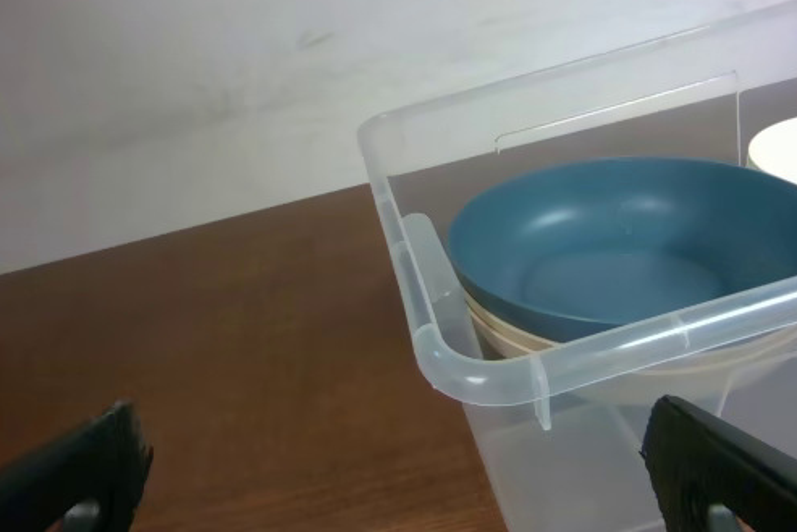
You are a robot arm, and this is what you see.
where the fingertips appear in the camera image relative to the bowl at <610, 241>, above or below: below
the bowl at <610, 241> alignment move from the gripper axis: 5.8 inches to the right / 3.5 inches down
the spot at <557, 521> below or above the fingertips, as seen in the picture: below
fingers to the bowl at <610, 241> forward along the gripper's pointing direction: 10.3 inches
